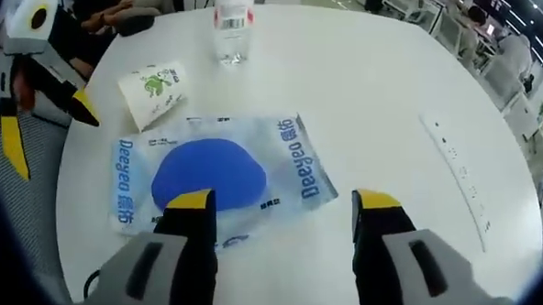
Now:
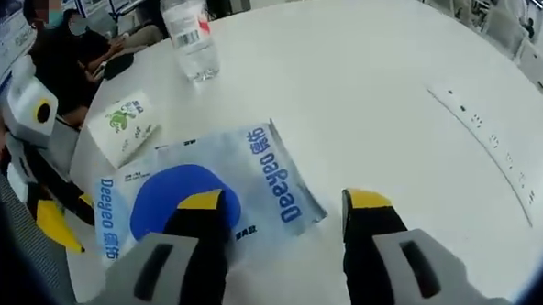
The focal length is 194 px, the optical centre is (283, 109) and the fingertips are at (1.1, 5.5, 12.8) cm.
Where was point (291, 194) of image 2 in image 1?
[313, 176]
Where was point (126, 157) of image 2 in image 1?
[150, 122]
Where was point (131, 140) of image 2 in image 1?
[161, 106]
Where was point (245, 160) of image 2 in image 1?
[275, 144]
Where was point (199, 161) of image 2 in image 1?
[232, 138]
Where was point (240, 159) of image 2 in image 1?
[271, 143]
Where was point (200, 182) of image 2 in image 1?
[231, 157]
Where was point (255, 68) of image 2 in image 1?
[282, 64]
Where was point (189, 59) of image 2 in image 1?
[226, 42]
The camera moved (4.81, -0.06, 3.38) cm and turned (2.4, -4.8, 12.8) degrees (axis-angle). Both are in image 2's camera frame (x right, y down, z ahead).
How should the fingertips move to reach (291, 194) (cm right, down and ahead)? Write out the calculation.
Same point in image 1: (313, 176)
Lens distortion: small
With the camera's turn undone = (313, 176) rotated by (-2.4, 4.8, -12.8) degrees = (346, 176)
Disparity in x = 346 − 291 = 55 px
Pixels from centre = 346 − 283 = 63 px
Depth = (focal length × move right − pixels from centre × move ahead) / disparity = (194 × 4.81 − 63 × 3.38) / 55 = (933.14 − 212.94) / 55 = 720.2 / 55 = 13.1 cm
Right of the camera ≈ 0.5 cm
Down from the camera ≈ 6.1 cm
From the fingertips = (right, down, depth) − fingertips = (0.5, 6.1, 13.1) − (1.1, 5.5, 12.8) = (-0.6, 0.6, 0.3) cm
Would the fingertips close on that exact spot? yes
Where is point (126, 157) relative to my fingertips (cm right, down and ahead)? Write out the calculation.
Same point in image 1: (150, 122)
Lens distortion: too large to triangulate
Depth by eye ≈ 15.5 cm
Right of the camera ≈ -17.3 cm
Down from the camera ≈ 5.3 cm
From the fingertips = (right, down, depth) − fingertips = (-17.3, 5.3, 15.5) − (1.1, 5.5, 12.8) = (-18.4, -0.2, 2.7) cm
Would the fingertips close on that exact spot? no
